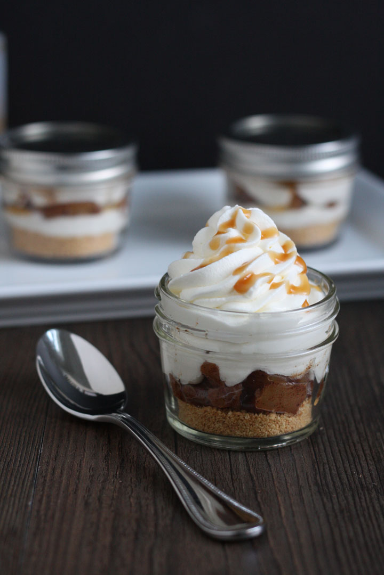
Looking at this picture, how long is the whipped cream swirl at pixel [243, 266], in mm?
55

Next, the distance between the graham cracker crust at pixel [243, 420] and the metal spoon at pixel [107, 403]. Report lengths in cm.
5.8

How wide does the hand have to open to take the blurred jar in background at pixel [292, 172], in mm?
79

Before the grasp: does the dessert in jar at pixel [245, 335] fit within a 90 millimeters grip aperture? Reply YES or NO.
YES

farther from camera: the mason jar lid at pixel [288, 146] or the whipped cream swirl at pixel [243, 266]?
mason jar lid

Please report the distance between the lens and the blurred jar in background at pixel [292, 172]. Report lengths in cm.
55.6

